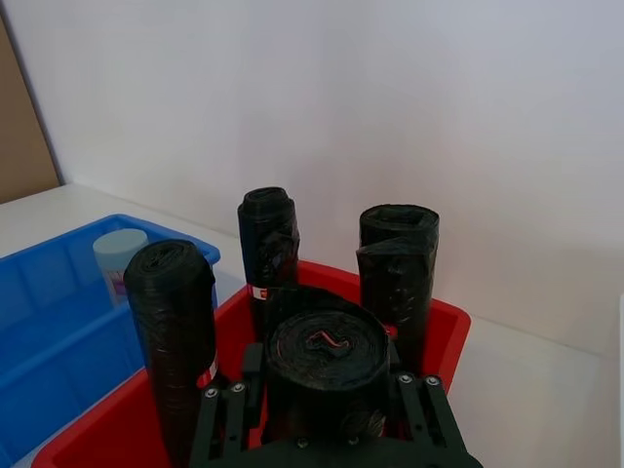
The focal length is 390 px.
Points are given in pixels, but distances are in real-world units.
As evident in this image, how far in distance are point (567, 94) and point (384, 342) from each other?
260 millimetres

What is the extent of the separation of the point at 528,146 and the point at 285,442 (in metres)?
0.300

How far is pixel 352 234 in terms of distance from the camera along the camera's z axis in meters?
0.446

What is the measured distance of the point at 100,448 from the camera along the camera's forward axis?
0.221 metres

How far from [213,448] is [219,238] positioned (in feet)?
1.467

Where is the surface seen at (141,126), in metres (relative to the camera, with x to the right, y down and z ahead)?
(-0.247, -0.159, 0.561)

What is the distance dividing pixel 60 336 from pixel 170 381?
240 mm

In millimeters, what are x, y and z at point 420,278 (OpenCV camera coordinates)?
(66, 26, 229)

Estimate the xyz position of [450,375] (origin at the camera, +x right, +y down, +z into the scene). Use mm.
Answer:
(89, 90, 243)

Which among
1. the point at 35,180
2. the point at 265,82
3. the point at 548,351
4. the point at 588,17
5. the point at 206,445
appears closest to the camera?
the point at 206,445

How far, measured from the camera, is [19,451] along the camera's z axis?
0.266m

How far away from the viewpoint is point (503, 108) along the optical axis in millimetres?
307

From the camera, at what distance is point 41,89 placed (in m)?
0.657

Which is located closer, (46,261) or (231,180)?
(46,261)

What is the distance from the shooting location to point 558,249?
33.0 cm

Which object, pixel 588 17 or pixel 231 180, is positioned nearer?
pixel 588 17

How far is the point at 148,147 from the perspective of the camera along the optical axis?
0.574 meters

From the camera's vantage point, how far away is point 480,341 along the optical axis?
368mm

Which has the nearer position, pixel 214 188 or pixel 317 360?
pixel 317 360

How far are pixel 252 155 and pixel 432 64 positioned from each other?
0.776ft

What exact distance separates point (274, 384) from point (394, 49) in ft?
1.008

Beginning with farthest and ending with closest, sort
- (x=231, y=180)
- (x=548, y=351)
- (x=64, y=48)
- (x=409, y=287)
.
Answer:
(x=64, y=48)
(x=231, y=180)
(x=548, y=351)
(x=409, y=287)

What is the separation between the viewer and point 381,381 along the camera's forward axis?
0.129 meters
